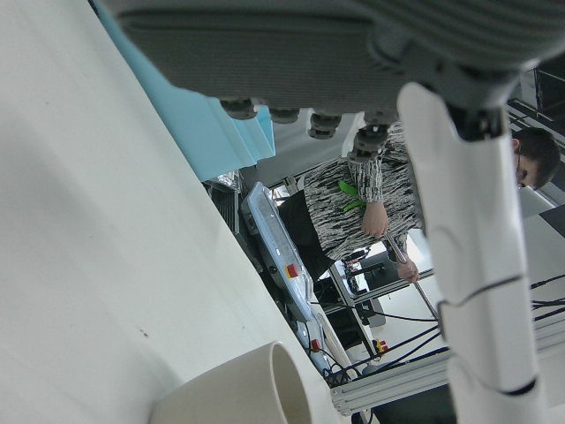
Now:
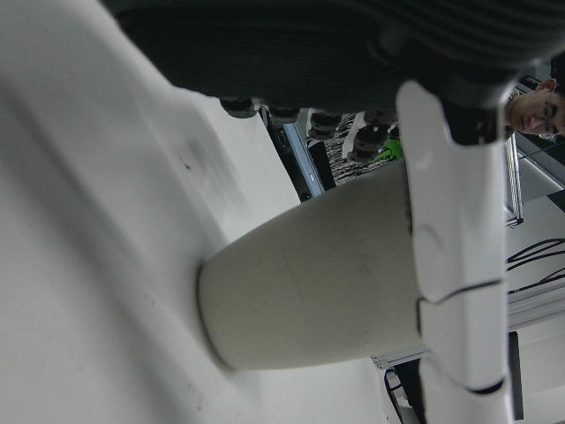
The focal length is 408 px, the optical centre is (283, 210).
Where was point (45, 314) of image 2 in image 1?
out of view
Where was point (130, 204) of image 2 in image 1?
[106, 391]
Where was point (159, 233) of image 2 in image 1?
[124, 400]
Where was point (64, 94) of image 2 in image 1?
[69, 341]
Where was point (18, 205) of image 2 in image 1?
out of view
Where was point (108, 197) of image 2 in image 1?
[93, 395]
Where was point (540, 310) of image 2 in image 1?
hidden
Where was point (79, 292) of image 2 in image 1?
out of view
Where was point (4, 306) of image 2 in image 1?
out of view
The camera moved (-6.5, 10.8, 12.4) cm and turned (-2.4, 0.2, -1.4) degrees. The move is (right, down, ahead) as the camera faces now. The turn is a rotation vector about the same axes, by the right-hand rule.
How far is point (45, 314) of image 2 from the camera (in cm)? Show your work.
Same point in image 1: out of view, so can't triangulate
Depth ≈ 9.8 cm
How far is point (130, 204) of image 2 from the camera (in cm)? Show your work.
Same point in image 1: (106, 391)
Lens distortion: small
Without the rotation = (106, 391) rotated by (2.4, -0.2, 1.4) degrees = (103, 367)
Parallax in y = 367 - 204 = 163 px
Pixels from centre = 367 - 210 = 157 px
Depth = (focal length × move down - pixels from centre × move ahead) / parallax = (408 × 10.8 - 157 × 12.4) / 163 = (4406.4 - 1946.8) / 163 = 2459.6 / 163 = 15.1 cm
